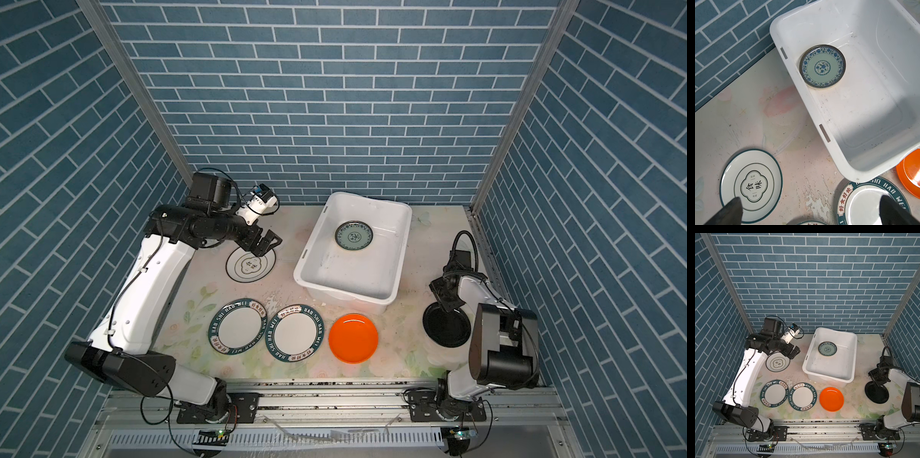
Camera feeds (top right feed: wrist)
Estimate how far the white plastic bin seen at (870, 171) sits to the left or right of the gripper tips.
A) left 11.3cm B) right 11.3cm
B
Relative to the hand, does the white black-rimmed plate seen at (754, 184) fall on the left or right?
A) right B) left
B
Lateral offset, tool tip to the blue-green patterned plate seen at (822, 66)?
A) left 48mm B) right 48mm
B
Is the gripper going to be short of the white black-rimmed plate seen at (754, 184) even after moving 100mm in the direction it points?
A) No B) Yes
B
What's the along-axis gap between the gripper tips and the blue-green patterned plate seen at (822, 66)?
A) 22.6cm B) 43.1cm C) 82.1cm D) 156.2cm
B
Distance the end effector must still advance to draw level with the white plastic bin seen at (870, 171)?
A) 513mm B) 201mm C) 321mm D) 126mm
D
